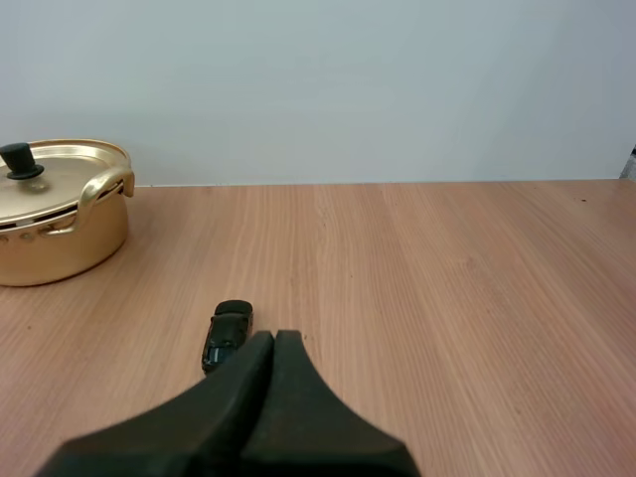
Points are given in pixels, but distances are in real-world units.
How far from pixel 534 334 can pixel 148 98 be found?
0.438 metres

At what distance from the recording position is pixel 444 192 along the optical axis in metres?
0.464

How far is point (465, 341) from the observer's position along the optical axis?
0.915ft

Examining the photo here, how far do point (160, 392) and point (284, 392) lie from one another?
0.205 metres

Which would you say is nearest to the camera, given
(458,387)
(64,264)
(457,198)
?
(458,387)

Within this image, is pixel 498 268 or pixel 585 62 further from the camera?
pixel 585 62

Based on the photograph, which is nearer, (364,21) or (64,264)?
(64,264)

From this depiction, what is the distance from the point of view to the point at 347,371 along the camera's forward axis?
25.9 cm

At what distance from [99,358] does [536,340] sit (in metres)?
0.313

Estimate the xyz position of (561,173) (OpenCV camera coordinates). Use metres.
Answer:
(0.311, -0.089, 0.492)

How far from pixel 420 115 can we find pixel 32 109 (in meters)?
0.437

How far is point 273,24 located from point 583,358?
15.63 inches

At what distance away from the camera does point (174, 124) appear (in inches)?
17.31

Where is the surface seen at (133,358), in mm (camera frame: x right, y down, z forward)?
(-130, 81, 266)

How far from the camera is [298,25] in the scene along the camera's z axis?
0.385 m

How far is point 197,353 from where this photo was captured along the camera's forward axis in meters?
0.270

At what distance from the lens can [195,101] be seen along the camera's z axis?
1.397 ft

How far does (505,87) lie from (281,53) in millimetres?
250

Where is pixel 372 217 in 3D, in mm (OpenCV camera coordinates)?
(56, -27, 417)

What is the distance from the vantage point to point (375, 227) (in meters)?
0.402

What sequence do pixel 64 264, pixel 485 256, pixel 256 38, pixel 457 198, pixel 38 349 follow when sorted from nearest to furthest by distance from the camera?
pixel 38 349 < pixel 64 264 < pixel 485 256 < pixel 256 38 < pixel 457 198

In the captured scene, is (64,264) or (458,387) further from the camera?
(64,264)

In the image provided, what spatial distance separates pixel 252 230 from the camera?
396 millimetres
